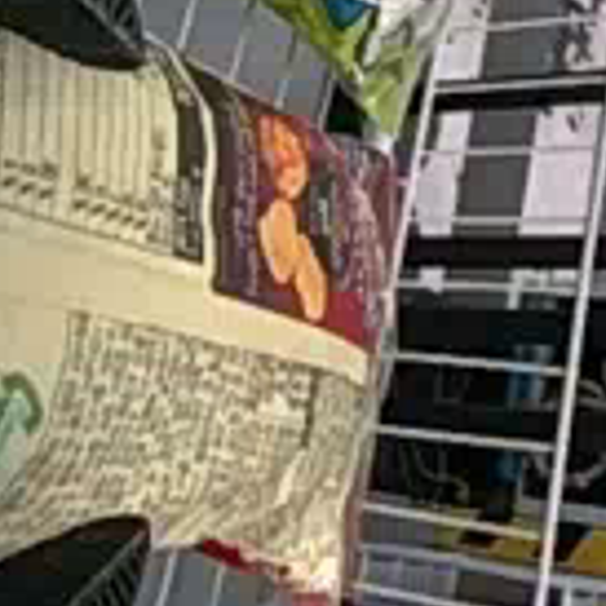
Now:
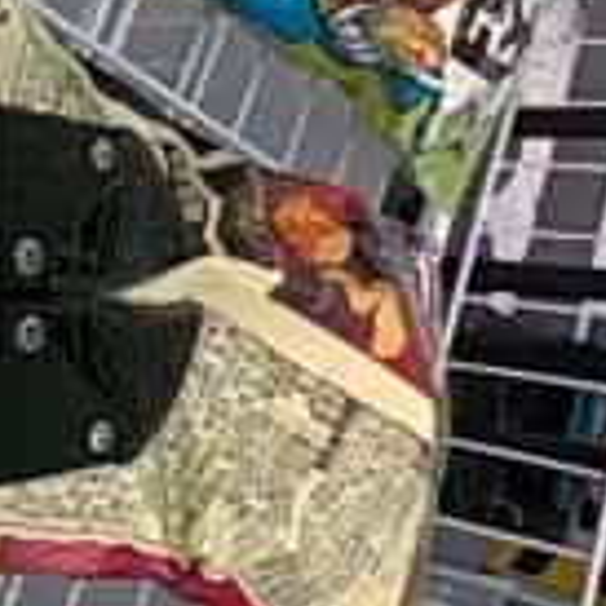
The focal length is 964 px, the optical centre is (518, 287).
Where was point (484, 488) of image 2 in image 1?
[429, 468]
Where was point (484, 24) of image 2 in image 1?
out of view
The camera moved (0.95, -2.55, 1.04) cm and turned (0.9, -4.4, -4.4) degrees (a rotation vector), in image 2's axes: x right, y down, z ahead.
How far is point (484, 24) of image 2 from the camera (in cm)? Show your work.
Same point in image 1: out of view, so can't triangulate
Depth by eye ~ 29.6 cm
